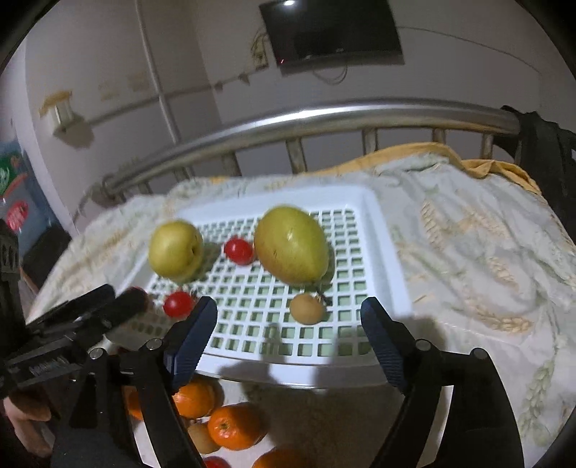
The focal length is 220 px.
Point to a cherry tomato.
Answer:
(238, 251)

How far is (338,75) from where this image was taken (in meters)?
1.023

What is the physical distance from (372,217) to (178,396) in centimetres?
24.9

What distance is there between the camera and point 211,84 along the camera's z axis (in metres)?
1.161

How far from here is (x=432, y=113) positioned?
279 millimetres

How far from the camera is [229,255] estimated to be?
23.8 centimetres

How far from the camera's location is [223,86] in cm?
116.8

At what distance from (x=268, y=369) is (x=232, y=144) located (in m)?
0.386

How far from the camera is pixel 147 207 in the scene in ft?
1.344

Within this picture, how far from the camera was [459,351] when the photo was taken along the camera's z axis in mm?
119

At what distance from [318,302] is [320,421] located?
0.095 m

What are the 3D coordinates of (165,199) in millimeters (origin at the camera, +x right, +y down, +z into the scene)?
(-254, -86, 411)

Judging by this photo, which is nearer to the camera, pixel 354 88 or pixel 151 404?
pixel 151 404

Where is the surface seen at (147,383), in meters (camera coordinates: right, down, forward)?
(-0.046, 0.047, 0.051)

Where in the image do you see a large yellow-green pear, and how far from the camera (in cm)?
(291, 245), 17.9 cm

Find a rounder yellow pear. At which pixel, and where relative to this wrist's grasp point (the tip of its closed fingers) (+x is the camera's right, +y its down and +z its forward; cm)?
(175, 250), offset (-11.8, -2.7, 8.4)

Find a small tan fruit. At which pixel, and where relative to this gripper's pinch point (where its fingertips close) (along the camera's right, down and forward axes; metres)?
[306, 308], offset (0.015, 0.017, 0.038)

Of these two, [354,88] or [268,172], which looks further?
[268,172]

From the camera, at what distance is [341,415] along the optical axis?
0.381 feet

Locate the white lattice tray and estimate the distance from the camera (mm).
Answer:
(390,259), 179 mm

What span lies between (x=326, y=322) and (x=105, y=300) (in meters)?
0.222
